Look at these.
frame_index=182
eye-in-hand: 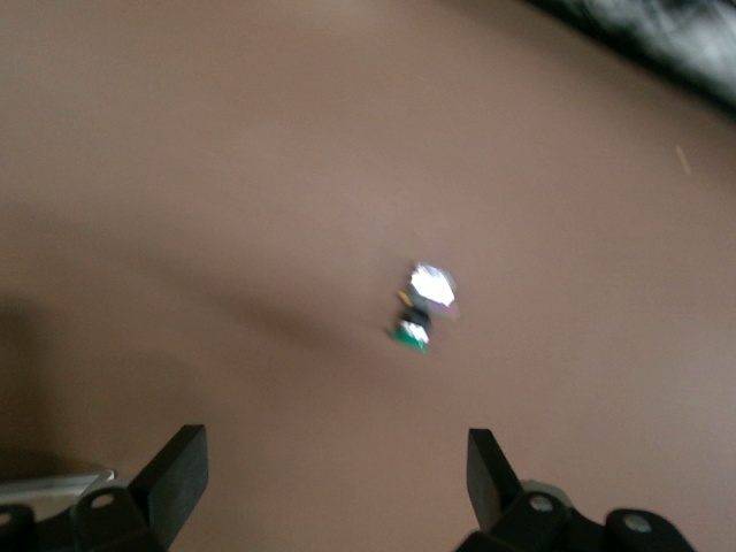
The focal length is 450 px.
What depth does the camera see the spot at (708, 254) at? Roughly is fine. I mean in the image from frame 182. about 0.48 m
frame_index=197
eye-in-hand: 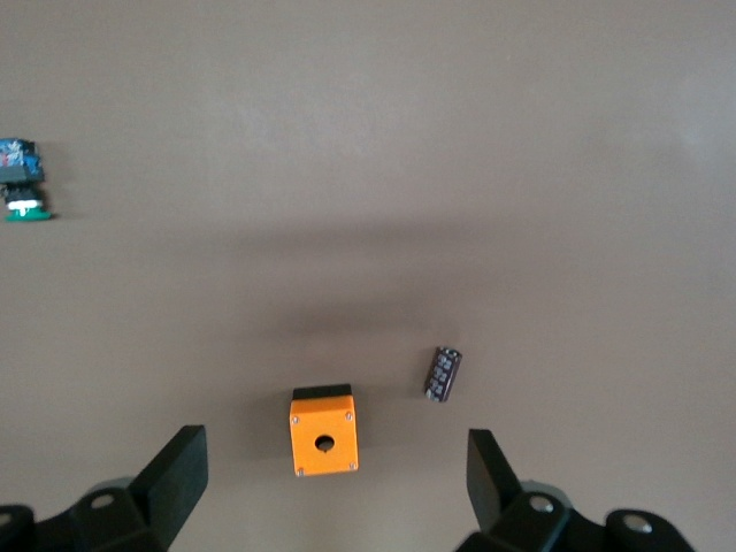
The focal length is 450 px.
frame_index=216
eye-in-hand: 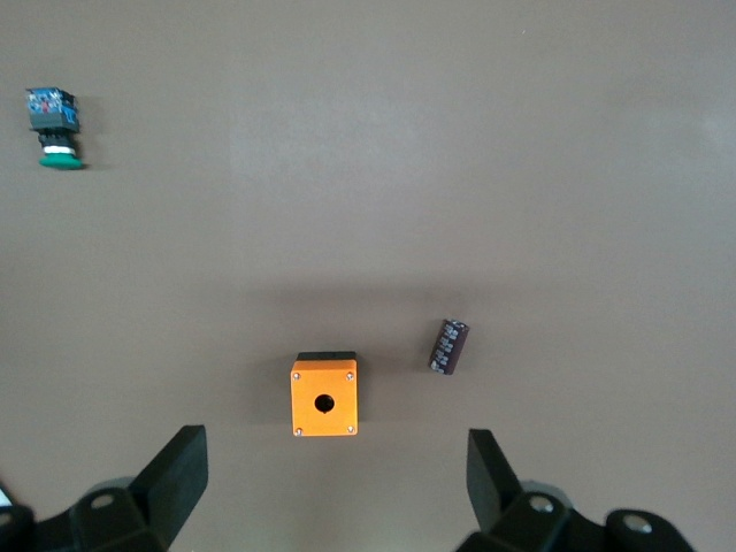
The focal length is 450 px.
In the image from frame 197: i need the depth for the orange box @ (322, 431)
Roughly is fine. about 0.49 m
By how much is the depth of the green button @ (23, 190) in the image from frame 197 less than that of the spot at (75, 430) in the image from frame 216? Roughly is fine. 0.12 m
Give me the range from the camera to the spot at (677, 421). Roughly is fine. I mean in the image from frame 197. about 0.62 m
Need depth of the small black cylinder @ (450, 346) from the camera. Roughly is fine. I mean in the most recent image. about 0.52 m
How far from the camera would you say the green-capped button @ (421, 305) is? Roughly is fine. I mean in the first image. about 0.43 m
